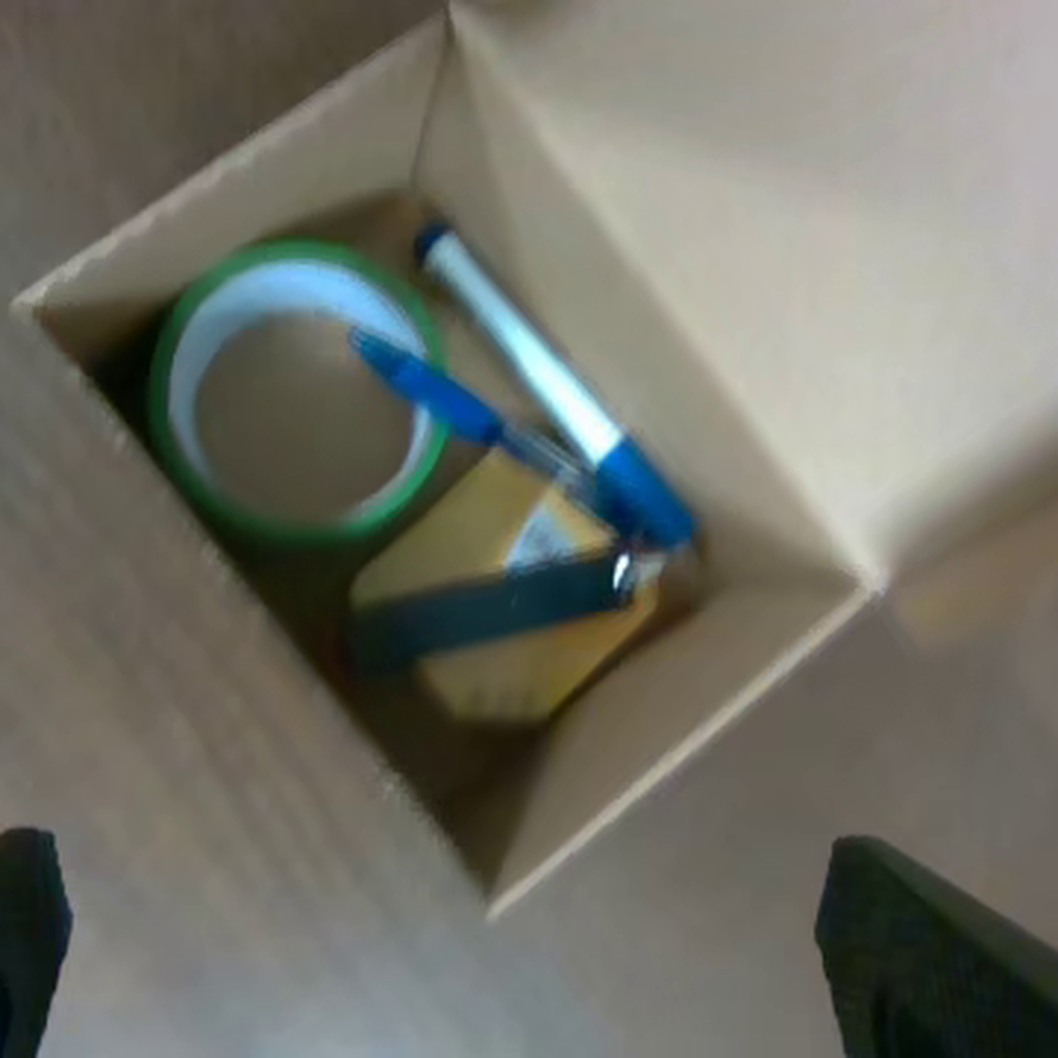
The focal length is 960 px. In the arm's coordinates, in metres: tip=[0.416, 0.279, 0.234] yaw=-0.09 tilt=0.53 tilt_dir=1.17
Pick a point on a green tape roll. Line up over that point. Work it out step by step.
Green tape roll: pixel (289, 277)
Where the gripper would land: (329, 676)
Offset right in the picture ≈ -0.017 m
Offset up in the picture ≈ 0.128 m
Picture right, in the arm's axes = (cos(yaw), sin(yaw)) = (cos(-0.09), sin(-0.09)) = (0.996, -0.090)
Picture up, in the arm's axes = (-sin(yaw), cos(yaw)) = (0.090, 0.996)
Move = offset right × picture right + offset up × picture up = -0.017 × (0.996, -0.090) + 0.128 × (0.090, 0.996) = (-0.005, 0.129) m
New position = tip + move = (0.416, 0.279) + (-0.005, 0.129) = (0.411, 0.408) m
Distance to move = √((-0.005)² + 0.129²) = 0.129 m
Lined up already (within 0.02 m)? 0.129 ≥ 0.02, so no
